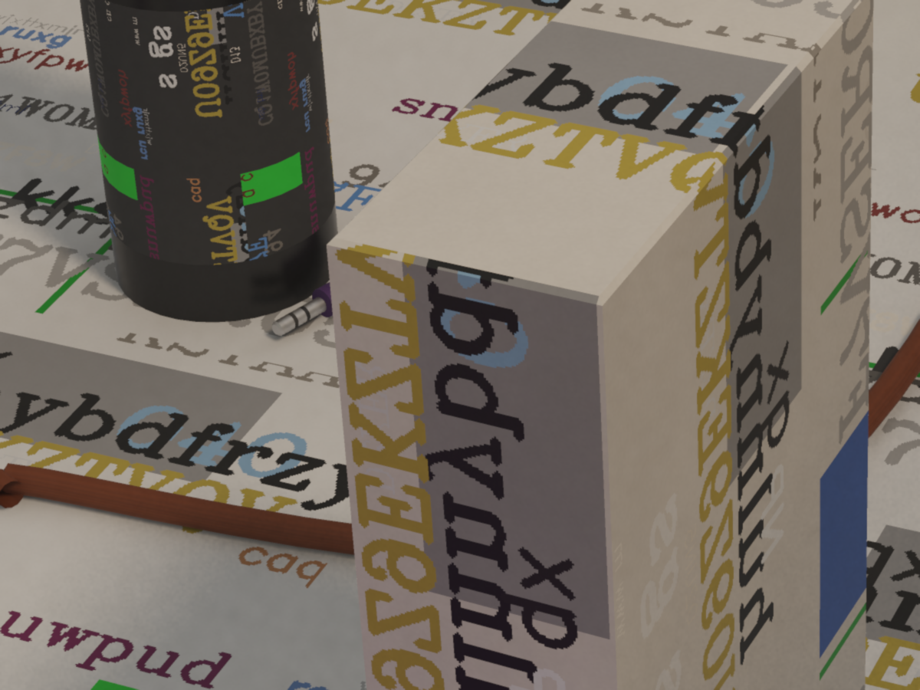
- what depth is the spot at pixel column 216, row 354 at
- 73.3cm
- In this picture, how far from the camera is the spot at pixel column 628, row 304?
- 42.2cm
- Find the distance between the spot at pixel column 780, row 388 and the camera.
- 48.1cm
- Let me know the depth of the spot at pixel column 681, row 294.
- 43.8cm
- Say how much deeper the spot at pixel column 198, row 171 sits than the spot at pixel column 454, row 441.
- 28.6cm
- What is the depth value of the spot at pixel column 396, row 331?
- 43.2cm
